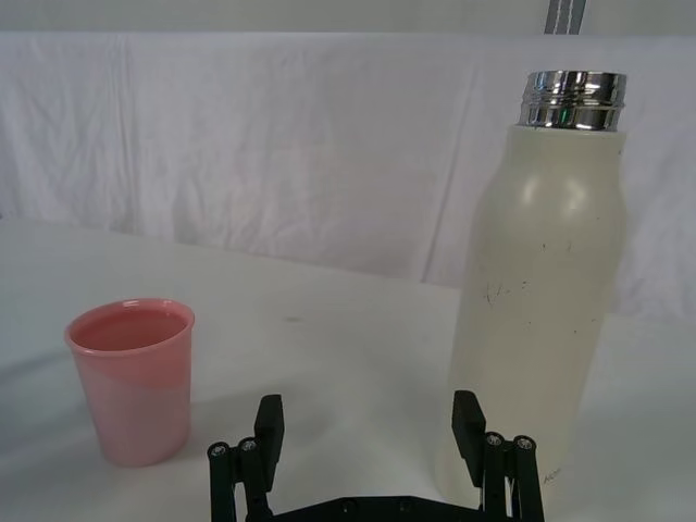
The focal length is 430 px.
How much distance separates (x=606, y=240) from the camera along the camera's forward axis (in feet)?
0.59

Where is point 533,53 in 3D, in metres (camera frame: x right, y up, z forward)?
(0.215, 0.254, 0.503)

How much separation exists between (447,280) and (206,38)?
0.50 meters

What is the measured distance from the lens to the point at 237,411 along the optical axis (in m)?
0.31

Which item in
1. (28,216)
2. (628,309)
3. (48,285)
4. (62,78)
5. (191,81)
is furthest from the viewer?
(28,216)

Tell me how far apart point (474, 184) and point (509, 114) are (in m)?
0.09

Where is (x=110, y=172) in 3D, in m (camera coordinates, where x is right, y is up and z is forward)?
(-0.421, 0.167, 0.742)

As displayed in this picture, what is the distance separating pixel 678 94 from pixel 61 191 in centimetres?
96.2

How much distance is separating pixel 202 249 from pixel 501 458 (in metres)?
0.60

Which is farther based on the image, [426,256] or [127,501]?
[426,256]

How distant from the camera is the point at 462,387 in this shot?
231mm

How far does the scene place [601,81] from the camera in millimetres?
173

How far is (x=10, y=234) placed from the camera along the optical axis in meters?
0.70

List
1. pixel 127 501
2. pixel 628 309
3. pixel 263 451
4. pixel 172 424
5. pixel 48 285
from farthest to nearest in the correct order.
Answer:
pixel 628 309 > pixel 48 285 > pixel 172 424 > pixel 127 501 > pixel 263 451

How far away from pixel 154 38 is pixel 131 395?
0.61 meters

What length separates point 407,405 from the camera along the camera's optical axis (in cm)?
32.3

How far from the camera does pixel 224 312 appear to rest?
1.497ft

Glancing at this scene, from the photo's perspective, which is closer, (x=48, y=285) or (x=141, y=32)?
(x=48, y=285)

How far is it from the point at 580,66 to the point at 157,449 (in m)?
0.57

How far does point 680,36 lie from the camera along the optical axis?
0.47m

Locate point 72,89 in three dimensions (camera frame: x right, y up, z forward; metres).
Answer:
(-0.470, 0.300, 0.714)

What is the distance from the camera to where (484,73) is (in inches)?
20.49

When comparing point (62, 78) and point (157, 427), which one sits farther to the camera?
point (62, 78)
